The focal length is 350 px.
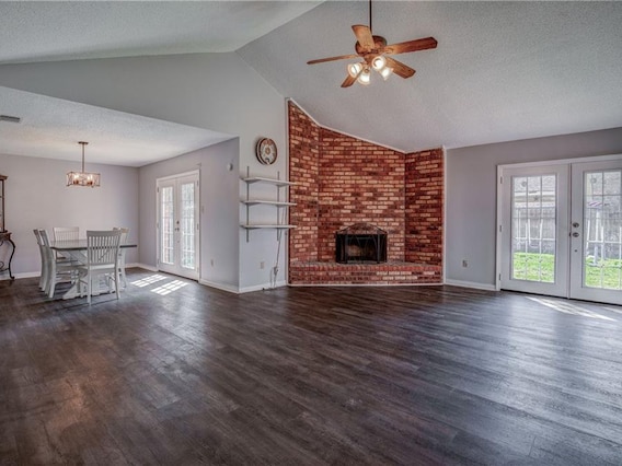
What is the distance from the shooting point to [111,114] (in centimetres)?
393

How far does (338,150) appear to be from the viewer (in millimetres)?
6282

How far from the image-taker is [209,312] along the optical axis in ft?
13.3

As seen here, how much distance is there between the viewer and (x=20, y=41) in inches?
108

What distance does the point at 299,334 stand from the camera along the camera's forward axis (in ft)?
11.0

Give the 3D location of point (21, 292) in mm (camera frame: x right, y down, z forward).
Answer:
(-4326, 889, 4987)

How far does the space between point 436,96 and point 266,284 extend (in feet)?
12.1

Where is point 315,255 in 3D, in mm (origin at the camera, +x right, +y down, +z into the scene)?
(76, 402, 6215)

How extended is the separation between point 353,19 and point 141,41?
2318 millimetres

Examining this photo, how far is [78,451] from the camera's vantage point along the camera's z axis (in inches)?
63.9

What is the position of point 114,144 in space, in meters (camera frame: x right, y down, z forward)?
(-3.19, -1.43, 5.47)

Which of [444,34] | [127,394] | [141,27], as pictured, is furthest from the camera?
[444,34]

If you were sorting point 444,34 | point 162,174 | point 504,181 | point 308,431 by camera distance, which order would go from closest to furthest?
1. point 308,431
2. point 444,34
3. point 504,181
4. point 162,174

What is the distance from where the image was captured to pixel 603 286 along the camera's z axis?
477cm

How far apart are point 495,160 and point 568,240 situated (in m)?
1.54

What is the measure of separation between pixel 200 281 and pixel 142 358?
3.15 m

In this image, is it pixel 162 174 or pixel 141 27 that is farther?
pixel 162 174

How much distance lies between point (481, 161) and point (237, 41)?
4.12m

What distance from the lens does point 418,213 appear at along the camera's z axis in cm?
622

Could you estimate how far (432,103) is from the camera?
4915 mm

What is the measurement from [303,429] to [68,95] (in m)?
3.86

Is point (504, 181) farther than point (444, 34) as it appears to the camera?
Yes

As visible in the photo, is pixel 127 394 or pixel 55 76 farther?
pixel 55 76
